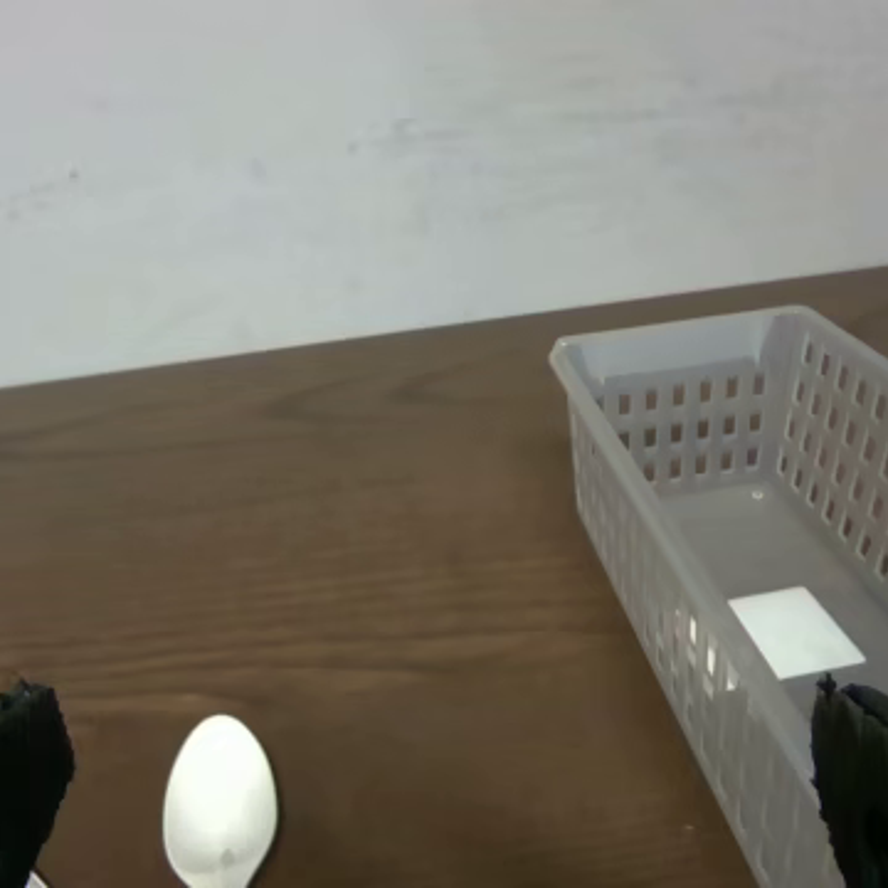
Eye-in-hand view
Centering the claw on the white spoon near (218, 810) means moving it 73 mm to the left and 164 mm down.
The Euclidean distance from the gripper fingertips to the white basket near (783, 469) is 364 mm.
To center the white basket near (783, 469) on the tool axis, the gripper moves 181 mm to the right and 120 mm down.
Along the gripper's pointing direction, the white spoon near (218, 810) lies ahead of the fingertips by 122 mm.
